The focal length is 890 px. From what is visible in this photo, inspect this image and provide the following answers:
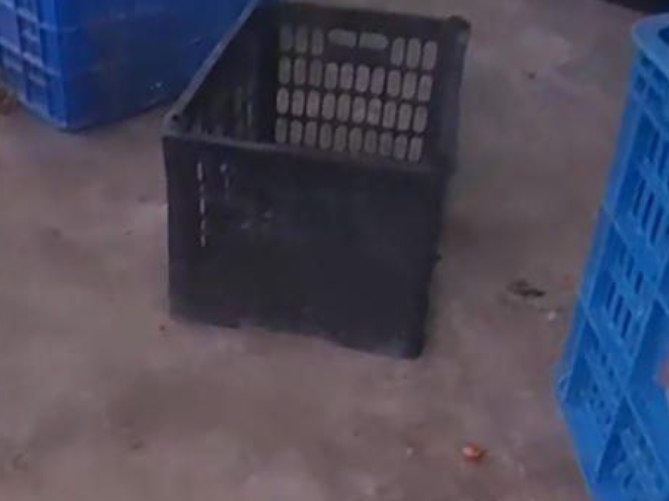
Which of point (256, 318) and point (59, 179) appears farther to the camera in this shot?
point (59, 179)

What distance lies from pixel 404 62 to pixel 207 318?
0.519 m

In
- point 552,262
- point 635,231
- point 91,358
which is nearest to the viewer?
point 635,231

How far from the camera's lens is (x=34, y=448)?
1.017m

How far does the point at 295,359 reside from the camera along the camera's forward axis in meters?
1.135

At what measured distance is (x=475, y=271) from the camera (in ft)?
4.257

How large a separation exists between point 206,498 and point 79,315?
348mm

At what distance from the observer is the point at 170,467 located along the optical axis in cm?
99.7

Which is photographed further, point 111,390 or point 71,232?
point 71,232

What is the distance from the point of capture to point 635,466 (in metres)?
0.600

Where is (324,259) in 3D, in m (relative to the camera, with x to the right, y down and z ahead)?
(-0.012, 0.011, 1.131)

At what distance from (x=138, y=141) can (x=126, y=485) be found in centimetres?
76.6

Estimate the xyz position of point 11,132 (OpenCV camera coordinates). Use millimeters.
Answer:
(-577, -211, 1568)

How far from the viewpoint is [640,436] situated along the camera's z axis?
59.1cm

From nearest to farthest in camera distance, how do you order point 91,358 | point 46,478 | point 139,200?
point 46,478 → point 91,358 → point 139,200

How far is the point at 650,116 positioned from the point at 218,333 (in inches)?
29.03

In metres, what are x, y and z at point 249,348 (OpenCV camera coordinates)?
(-0.110, 0.126, 1.142)

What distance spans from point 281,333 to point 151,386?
186mm

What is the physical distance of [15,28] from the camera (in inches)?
58.74

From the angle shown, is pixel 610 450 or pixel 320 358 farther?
pixel 320 358

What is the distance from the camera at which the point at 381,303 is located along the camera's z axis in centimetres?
113.9

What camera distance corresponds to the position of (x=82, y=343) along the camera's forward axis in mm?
1144

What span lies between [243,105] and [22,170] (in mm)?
396
